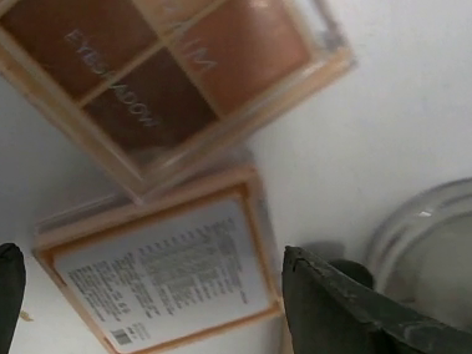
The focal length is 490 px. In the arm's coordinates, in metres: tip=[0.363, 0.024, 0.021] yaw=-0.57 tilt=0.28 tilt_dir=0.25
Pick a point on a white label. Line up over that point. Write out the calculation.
White label: pixel (160, 278)
Spot straight below the gripper: (149, 251)
Gap right in the picture ≈ 0.003 m
Gap up in the picture ≈ -0.014 m
Picture right, in the arm's axes = (cos(yaw), sin(yaw)) = (cos(-0.57), sin(-0.57)) = (0.842, -0.540)
Picture up, in the arm's axes = (-sin(yaw), cos(yaw)) = (0.540, 0.842)
Move = gap right × picture right + gap up × picture up = 0.003 × (0.842, -0.540) + (-0.014) × (0.540, 0.842) = (-0.005, -0.013) m
Goal = tip + move = (0.363, 0.024) + (-0.005, -0.013) = (0.358, 0.011) m
Distance to move = √((-0.005)² + (-0.013)²) = 0.014 m
Lined up to begin with (within 0.02 m)? 0.014 < 0.02, so yes
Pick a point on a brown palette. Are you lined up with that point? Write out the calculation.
Brown palette: pixel (153, 29)
Spot straight below the gripper: (149, 251)
Gap right in the picture ≈ 0.003 m
Gap up in the picture ≈ 0.067 m
Picture right, in the arm's axes = (cos(yaw), sin(yaw)) = (cos(-0.57), sin(-0.57)) = (0.842, -0.540)
Picture up, in the arm's axes = (-sin(yaw), cos(yaw)) = (0.540, 0.842)
Move = gap right × picture right + gap up × picture up = 0.003 × (0.842, -0.540) + 0.067 × (0.540, 0.842) = (0.039, 0.055) m
Goal = tip + move = (0.363, 0.024) + (0.039, 0.055) = (0.402, 0.079) m
Distance to move = √(0.039² + 0.055²) = 0.067 m
Lined up (within 0.02 m)? 0.067 ≥ 0.02, so no
